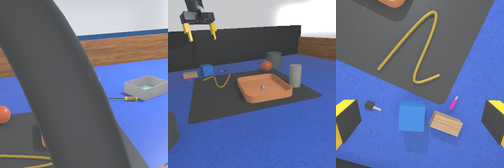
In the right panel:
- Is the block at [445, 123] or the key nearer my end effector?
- closer: the block
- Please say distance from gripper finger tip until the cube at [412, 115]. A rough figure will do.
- 144 millimeters, roughly.
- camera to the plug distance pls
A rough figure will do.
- About 268 millimeters.
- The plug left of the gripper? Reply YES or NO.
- NO
